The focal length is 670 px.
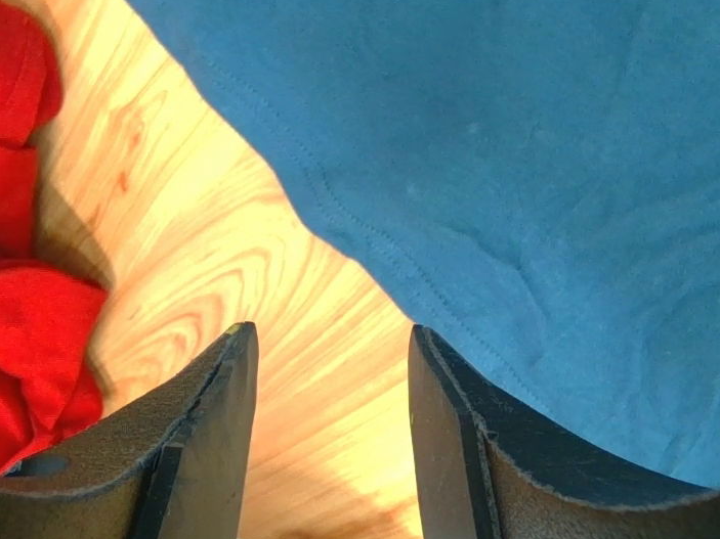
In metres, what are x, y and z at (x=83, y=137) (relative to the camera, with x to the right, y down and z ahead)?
(-0.120, -0.057, 0.282)

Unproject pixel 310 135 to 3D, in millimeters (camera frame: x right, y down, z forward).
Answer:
(-18, -49, 240)

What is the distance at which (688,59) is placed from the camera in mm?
187

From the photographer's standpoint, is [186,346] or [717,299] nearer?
[717,299]

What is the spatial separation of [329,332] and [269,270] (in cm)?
3.5

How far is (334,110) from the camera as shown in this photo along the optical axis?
0.233 metres

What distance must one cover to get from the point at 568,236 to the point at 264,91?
118mm

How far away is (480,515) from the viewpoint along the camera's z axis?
0.246ft

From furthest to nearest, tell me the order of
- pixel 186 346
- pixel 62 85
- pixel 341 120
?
pixel 186 346
pixel 62 85
pixel 341 120

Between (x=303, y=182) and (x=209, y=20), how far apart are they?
2.65 inches

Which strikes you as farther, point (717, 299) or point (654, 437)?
point (654, 437)

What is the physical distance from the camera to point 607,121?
201 millimetres

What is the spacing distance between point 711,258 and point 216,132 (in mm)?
177

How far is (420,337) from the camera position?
0.139 meters

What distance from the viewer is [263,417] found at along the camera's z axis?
307mm

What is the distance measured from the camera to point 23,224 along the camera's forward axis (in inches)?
11.31

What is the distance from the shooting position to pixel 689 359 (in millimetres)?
220

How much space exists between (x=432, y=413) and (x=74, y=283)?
0.226m

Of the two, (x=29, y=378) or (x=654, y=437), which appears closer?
(x=654, y=437)

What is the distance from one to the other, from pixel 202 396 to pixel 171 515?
1.17 inches

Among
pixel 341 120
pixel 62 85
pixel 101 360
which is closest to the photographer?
pixel 341 120

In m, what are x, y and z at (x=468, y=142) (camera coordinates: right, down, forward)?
(0.035, -0.042, 0.220)

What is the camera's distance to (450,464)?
0.094 metres
